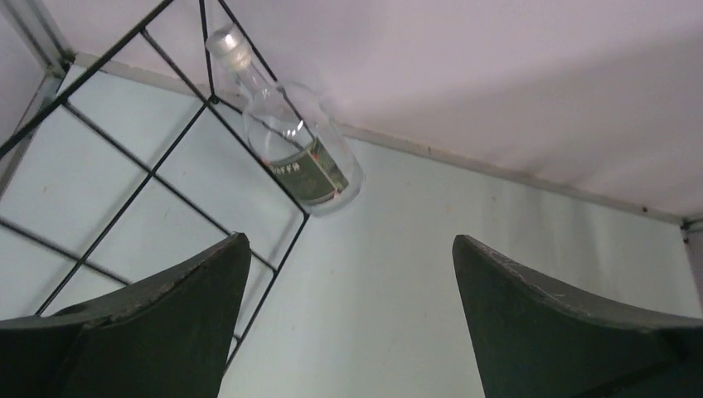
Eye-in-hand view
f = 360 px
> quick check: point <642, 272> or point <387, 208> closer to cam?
Point <387, 208>
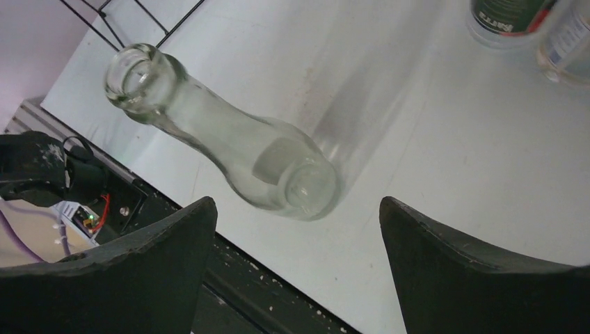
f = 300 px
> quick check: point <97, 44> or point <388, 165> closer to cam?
Point <388, 165>
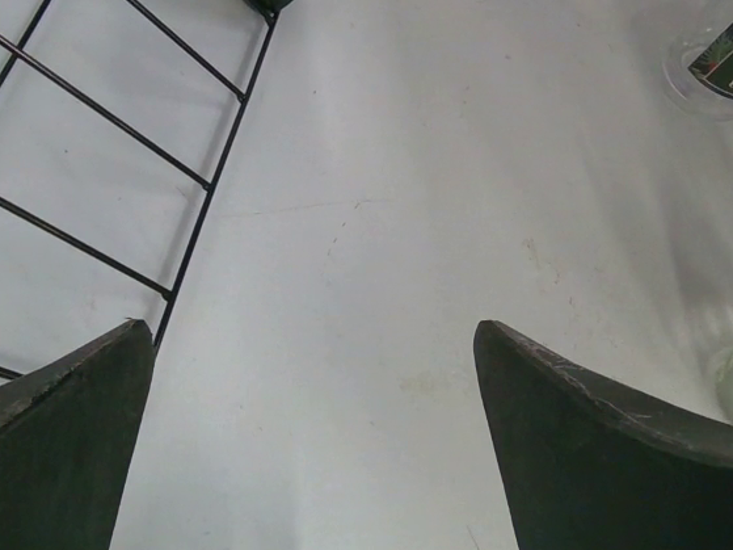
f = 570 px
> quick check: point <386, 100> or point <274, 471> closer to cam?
Point <274, 471>
